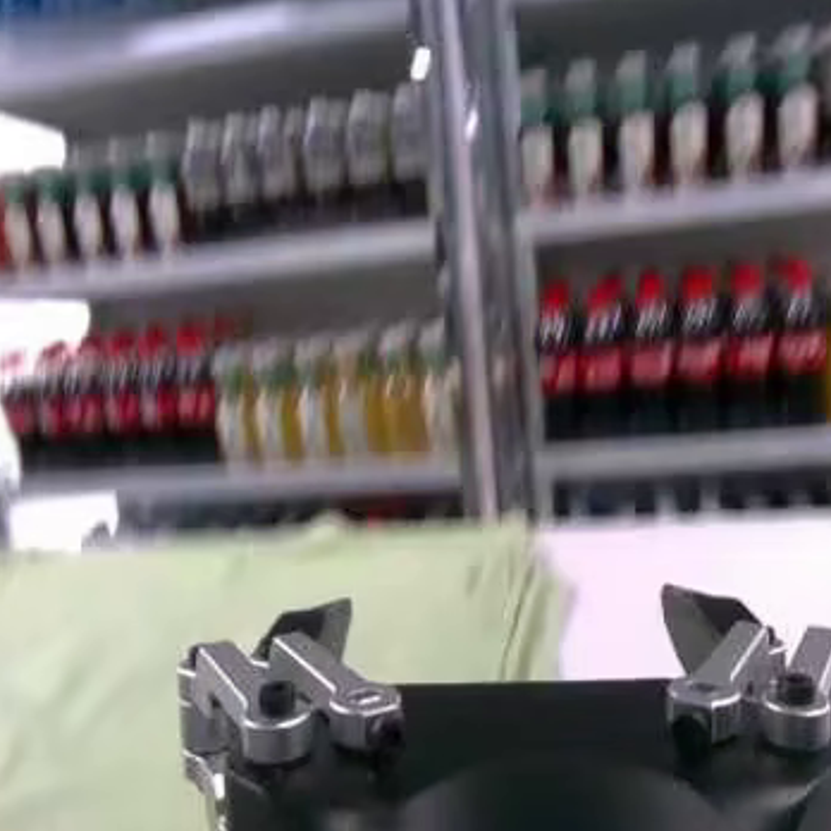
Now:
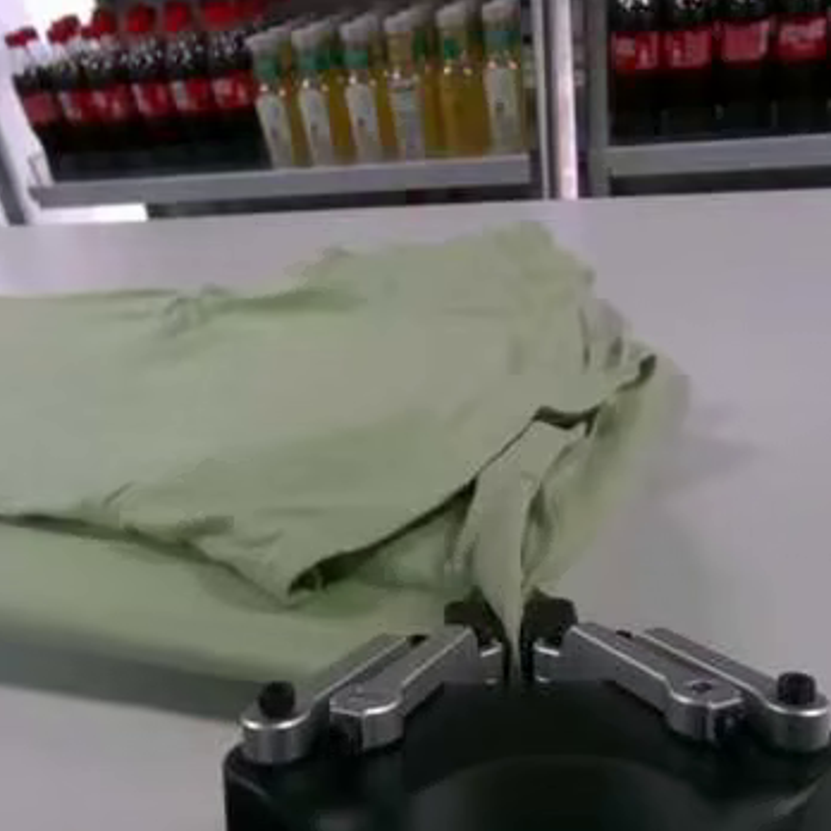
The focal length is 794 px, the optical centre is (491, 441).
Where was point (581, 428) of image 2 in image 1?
hidden
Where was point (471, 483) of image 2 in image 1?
hidden
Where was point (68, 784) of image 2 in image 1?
out of view
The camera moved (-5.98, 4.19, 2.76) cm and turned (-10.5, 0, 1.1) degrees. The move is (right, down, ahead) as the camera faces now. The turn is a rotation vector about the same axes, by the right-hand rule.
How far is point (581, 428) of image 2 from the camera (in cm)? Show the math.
In image 1: hidden, so can't triangulate
Depth ≈ 32.0 cm
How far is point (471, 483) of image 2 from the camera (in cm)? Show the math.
In image 1: hidden, so can't triangulate
Depth ≈ 29.2 cm
